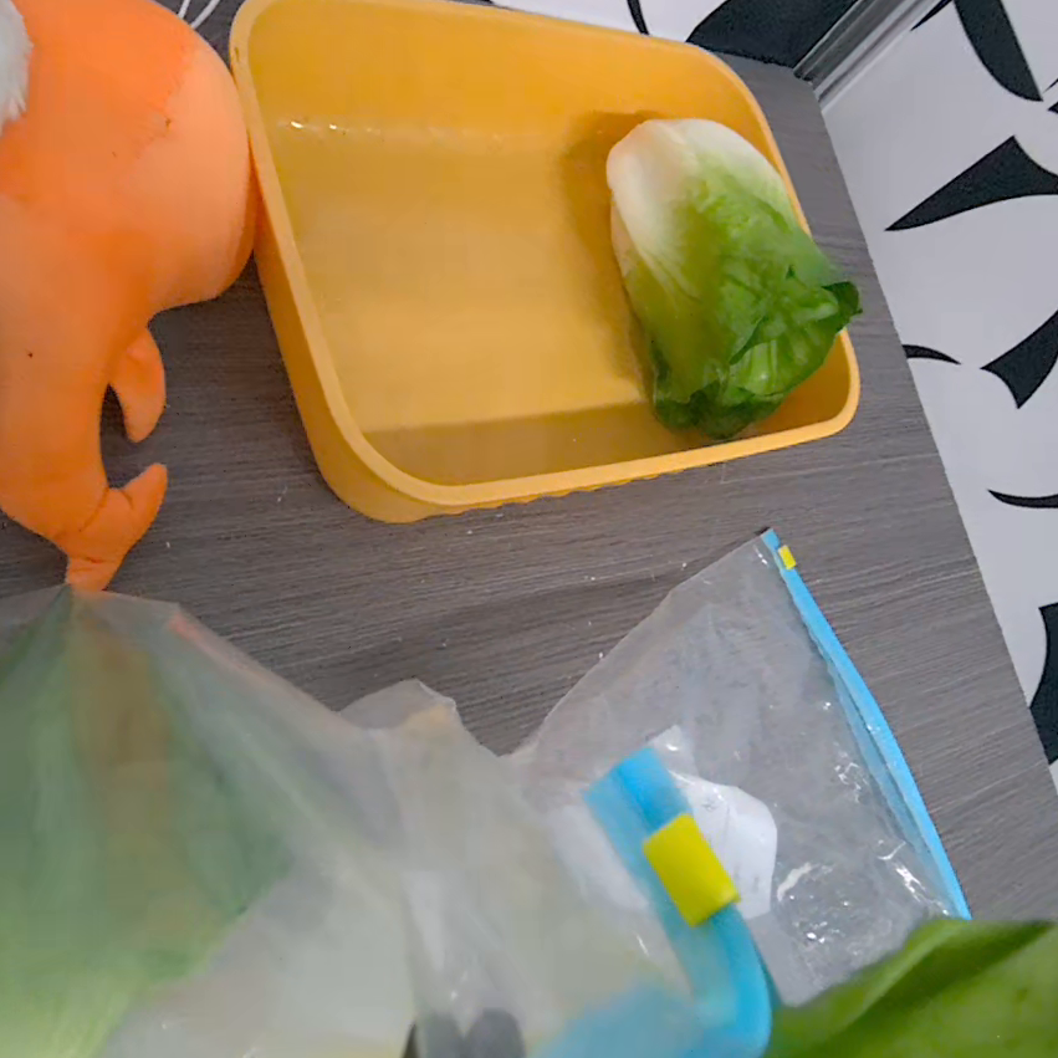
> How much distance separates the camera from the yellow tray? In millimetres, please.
480 millimeters
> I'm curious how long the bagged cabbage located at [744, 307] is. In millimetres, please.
170 millimeters
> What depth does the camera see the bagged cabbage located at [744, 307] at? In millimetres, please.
430 millimeters
